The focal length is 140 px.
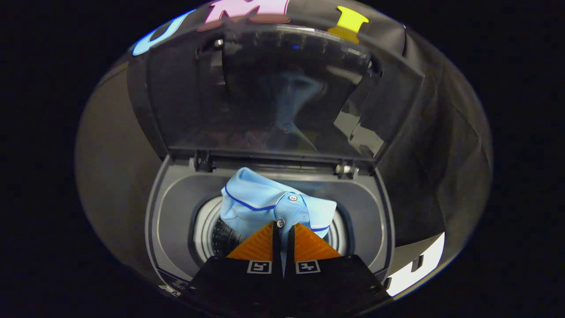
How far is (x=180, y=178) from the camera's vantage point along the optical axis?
0.599ft

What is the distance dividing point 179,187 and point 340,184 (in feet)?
0.874

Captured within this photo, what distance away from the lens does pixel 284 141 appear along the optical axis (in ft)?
0.660

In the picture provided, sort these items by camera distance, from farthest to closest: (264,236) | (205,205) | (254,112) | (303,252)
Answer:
(205,205) > (254,112) > (264,236) > (303,252)

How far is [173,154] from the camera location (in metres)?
0.199

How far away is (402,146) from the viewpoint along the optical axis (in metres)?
0.511

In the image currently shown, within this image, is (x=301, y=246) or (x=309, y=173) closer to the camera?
(x=301, y=246)

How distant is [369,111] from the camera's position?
16.7 cm

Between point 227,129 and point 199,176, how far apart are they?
3.75 inches

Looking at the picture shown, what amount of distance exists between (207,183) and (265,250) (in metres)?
0.174

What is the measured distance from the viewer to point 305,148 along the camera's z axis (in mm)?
213

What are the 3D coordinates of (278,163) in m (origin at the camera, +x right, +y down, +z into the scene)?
(-0.011, -0.003, 0.222)

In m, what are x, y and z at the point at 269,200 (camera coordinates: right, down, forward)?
(-0.018, 0.045, 0.154)

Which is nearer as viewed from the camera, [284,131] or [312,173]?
[284,131]

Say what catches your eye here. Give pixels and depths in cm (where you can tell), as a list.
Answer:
- dark transparent lid (274, 88)
- grey top-loading washing machine (176, 207): 18.0 cm

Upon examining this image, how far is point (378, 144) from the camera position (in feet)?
0.689

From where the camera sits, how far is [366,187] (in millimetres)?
237

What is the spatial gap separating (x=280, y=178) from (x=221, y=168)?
9.2 cm
